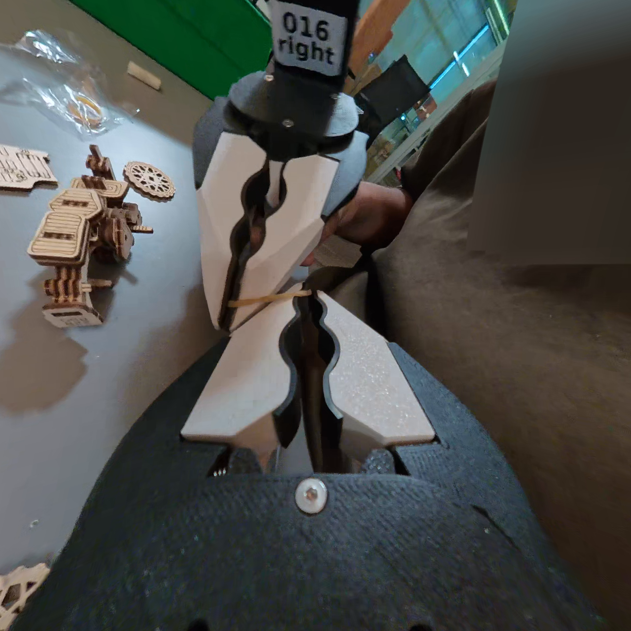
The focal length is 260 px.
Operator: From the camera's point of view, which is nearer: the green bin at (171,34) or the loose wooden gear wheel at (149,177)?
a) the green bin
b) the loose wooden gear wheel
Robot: b)
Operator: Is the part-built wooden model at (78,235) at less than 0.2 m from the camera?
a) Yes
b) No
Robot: a)
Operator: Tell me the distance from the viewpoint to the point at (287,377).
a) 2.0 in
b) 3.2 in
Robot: b)
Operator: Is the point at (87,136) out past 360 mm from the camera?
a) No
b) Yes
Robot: a)
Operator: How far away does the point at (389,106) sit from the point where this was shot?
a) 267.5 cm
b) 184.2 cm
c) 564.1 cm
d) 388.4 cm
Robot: b)
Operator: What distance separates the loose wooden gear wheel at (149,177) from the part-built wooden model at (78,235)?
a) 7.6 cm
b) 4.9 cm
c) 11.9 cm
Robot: c)
